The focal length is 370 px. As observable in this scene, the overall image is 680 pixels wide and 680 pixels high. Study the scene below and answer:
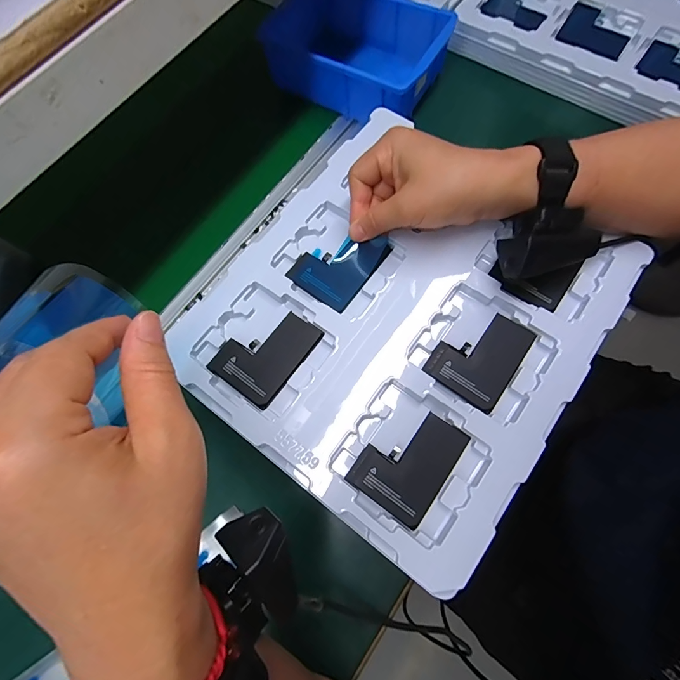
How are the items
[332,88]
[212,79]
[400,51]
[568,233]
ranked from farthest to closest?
[212,79]
[400,51]
[332,88]
[568,233]

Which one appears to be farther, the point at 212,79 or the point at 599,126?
the point at 212,79

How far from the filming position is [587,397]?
0.421m

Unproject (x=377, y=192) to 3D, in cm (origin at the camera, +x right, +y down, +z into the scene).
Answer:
(3.1, -12.1, 30.3)

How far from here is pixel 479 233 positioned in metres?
0.312

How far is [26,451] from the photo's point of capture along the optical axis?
104 mm

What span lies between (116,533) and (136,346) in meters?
0.069

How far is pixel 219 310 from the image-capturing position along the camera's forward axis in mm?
302

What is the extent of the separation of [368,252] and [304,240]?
6.2 cm

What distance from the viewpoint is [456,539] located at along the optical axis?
0.244m

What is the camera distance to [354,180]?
0.291m

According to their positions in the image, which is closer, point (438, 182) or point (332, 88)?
point (438, 182)

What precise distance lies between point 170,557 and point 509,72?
1.952 feet

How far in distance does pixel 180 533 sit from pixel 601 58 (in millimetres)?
617

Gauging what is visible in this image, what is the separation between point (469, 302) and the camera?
0.306 m

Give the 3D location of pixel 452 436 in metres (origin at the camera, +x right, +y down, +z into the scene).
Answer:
(0.083, 0.071, 0.272)

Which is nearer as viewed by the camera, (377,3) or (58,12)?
(58,12)

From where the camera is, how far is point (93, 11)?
0.665 feet

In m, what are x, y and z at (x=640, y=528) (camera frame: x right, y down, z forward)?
(0.195, 0.122, 0.239)

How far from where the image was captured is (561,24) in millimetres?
447

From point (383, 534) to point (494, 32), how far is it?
1.844 ft

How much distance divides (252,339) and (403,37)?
0.436 meters

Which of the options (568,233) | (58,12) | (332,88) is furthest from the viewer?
(332,88)
